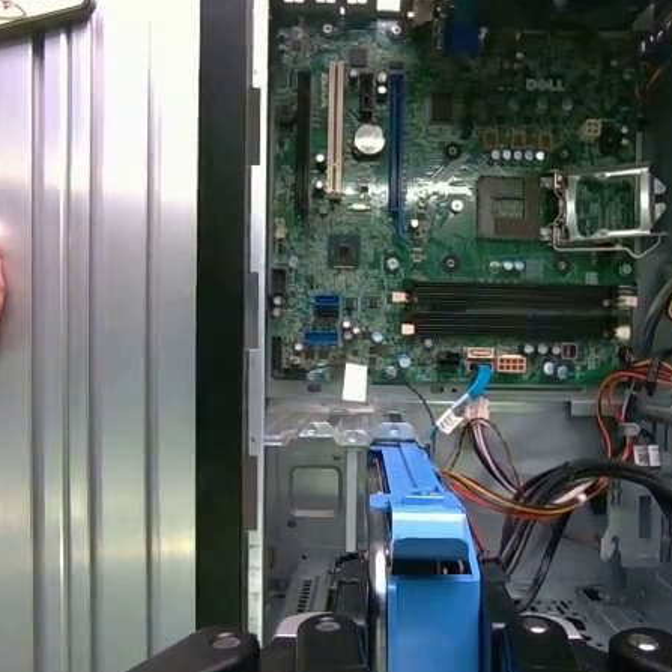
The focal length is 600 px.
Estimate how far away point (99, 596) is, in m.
0.422
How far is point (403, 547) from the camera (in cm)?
13.3
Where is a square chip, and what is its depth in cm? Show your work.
Position in the image: (510, 200)
Opposite edges: (477, 208), (540, 208)
Span in the image = 540 − 477 = 63 px
Actual span ≈ 4.3 cm
Depth = focal length × actual span / span in the image = 600 × 4.3 / 63 = 41.0 cm
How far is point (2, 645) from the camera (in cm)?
42.0
